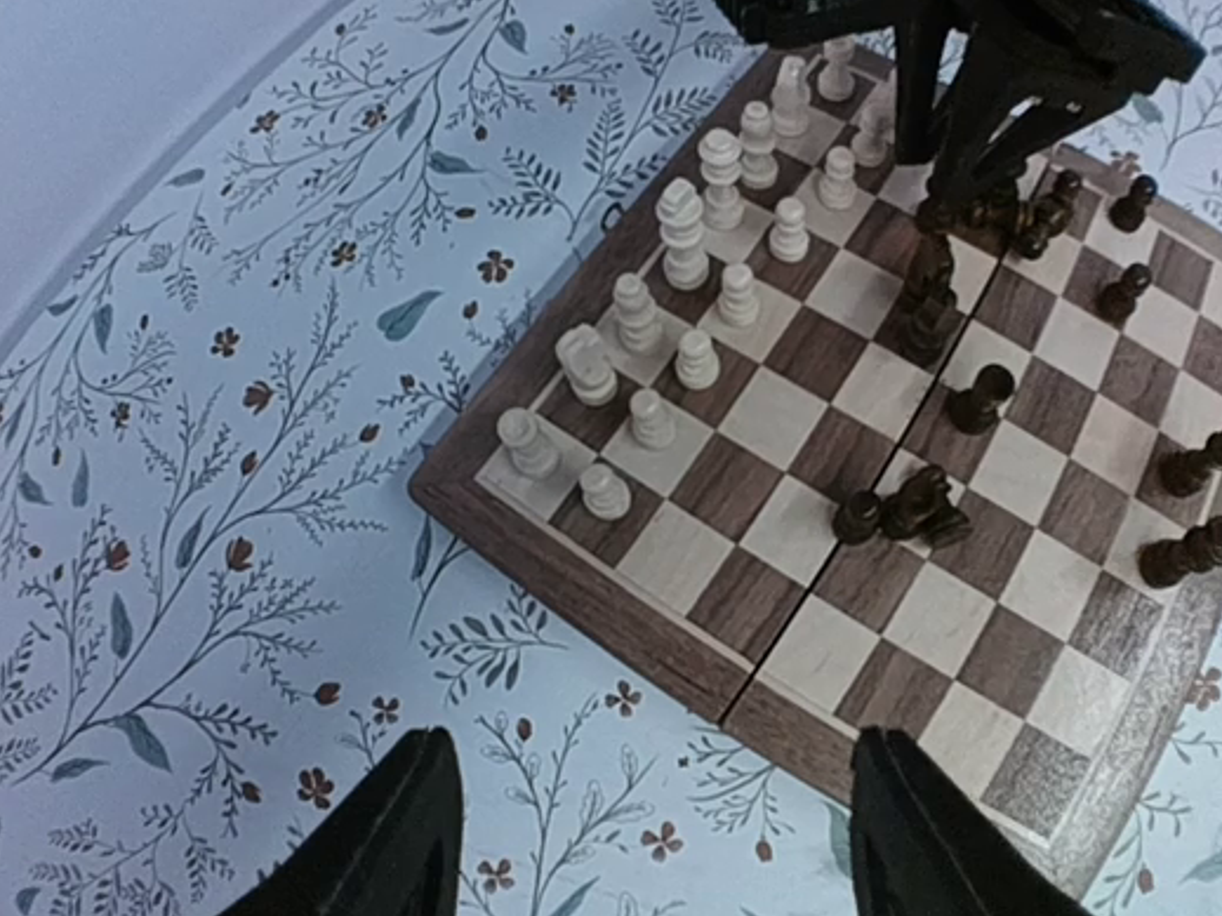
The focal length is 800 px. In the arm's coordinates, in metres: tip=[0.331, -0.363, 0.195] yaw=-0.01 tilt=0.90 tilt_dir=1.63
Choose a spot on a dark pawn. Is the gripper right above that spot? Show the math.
Dark pawn: at (1185, 474)
Where the gripper would land: (704, 742)
Error right in the picture ≈ 0.179 m
Error up in the picture ≈ 0.077 m
Picture right, in the arm's axes = (cos(yaw), sin(yaw)) = (cos(-0.01), sin(-0.01)) = (1.000, -0.010)
Picture up, in the arm's axes = (-sin(yaw), cos(yaw)) = (0.010, 1.000)
Move = error right · picture right + error up · picture up = 0.179 · (1.000, -0.010) + 0.077 · (0.010, 1.000) = (0.180, 0.075) m
Goal = tip + move = (0.331, -0.363) + (0.180, 0.075) = (0.511, -0.288) m
Length of the move = √(0.180² + 0.075²) = 0.195 m
Lined up (within 0.02 m)? 0.195 ≥ 0.02, so no
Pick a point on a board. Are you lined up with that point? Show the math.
Board: at (1018, 646)
Where the gripper would land: (704, 742)
Error right in the picture ≈ 0.108 m
Error up in the picture ≈ 0.025 m
Picture right, in the arm's axes = (cos(yaw), sin(yaw)) = (cos(-0.01), sin(-0.01)) = (1.000, -0.010)
Picture up, in the arm's axes = (-sin(yaw), cos(yaw)) = (0.010, 1.000)
Move = error right · picture right + error up · picture up = 0.108 · (1.000, -0.010) + 0.025 · (0.010, 1.000) = (0.108, 0.024) m
Goal = tip + move = (0.331, -0.363) + (0.108, 0.024) = (0.439, -0.339) m
Length of the move = √(0.108² + 0.024²) = 0.111 m
Lined up (within 0.02 m)? 0.111 ≥ 0.02, so no
